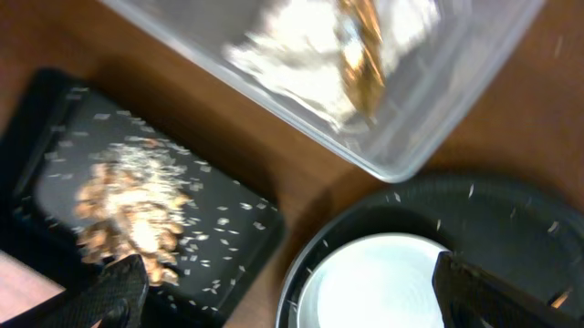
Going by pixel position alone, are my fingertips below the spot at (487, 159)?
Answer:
yes
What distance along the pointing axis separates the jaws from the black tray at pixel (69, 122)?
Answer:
approx. 217 millimetres
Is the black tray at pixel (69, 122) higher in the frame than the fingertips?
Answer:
yes
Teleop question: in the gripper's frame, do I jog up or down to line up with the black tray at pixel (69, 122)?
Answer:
down
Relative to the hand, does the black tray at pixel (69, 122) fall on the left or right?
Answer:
left
